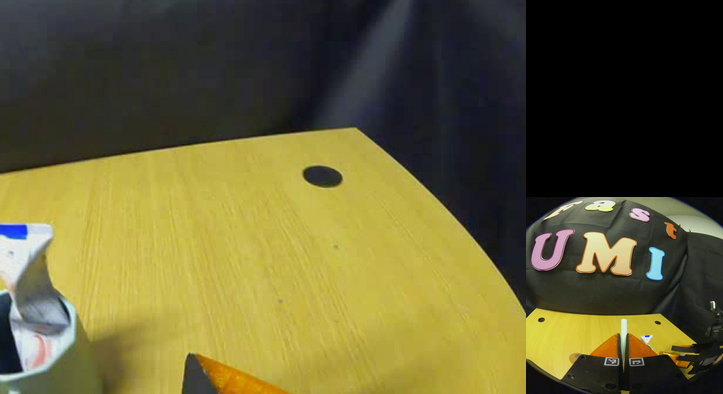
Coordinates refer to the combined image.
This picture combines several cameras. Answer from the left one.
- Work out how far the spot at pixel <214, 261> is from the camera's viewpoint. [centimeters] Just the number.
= 38.0
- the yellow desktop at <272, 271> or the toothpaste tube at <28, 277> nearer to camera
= toothpaste tube
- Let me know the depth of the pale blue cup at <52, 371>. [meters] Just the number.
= 0.161
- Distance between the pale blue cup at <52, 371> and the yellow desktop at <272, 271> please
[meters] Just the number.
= 0.243
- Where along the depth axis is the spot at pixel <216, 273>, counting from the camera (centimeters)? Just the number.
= 36.4
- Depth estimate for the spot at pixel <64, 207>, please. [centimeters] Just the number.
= 44.4
